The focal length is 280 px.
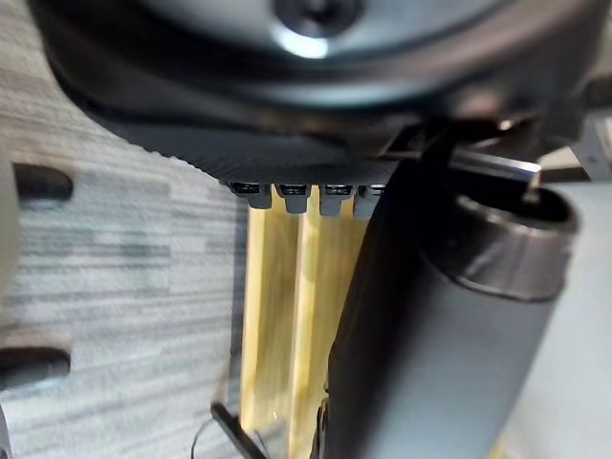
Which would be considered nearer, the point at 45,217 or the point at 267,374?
the point at 45,217

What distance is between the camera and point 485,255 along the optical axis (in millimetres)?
38

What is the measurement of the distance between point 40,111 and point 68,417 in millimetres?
532

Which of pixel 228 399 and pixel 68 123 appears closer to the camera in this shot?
pixel 68 123

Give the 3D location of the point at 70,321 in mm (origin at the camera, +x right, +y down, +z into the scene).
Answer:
(-441, 138, 503)

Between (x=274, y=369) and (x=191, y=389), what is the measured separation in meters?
0.210

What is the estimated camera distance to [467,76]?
0.037 metres

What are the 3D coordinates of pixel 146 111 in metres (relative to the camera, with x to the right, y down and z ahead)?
(-0.028, -0.021, 0.046)

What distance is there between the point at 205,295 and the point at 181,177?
10.47 inches

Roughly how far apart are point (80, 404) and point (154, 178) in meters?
0.444

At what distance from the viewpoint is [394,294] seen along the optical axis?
44mm

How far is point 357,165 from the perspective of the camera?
0.200ft

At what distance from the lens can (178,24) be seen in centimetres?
3.6

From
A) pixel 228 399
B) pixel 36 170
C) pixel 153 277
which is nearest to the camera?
pixel 36 170

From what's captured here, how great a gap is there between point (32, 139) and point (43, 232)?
0.149m

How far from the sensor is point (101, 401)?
546 millimetres

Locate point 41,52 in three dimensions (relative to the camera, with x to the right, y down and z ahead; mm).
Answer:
(-435, -300, 432)

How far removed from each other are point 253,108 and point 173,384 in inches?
29.37

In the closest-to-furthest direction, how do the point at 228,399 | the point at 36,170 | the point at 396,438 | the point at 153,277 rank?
the point at 396,438 → the point at 36,170 → the point at 153,277 → the point at 228,399

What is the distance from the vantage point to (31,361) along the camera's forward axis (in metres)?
0.452

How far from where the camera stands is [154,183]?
0.560 meters

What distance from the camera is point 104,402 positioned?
0.550 metres
